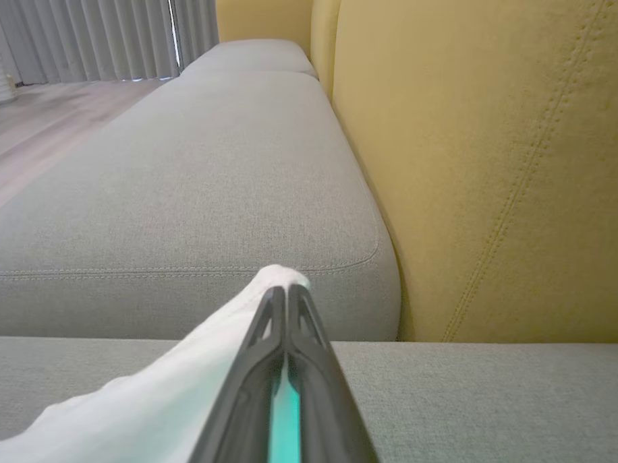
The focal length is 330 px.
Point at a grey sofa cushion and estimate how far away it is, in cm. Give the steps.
Position in the image: (211, 191)
Endpoints: (8, 203), (376, 206)
Size in the image = √((376 − 8)² + (206 − 203)²) = 368 px
Physical size ≈ 49.6 cm
Distance from the camera = focal length × physical size ÷ size in the image = 330 × 49.6 ÷ 368 = 44.5 cm
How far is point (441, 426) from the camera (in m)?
0.18
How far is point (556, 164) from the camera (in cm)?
22.5
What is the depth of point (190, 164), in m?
0.48
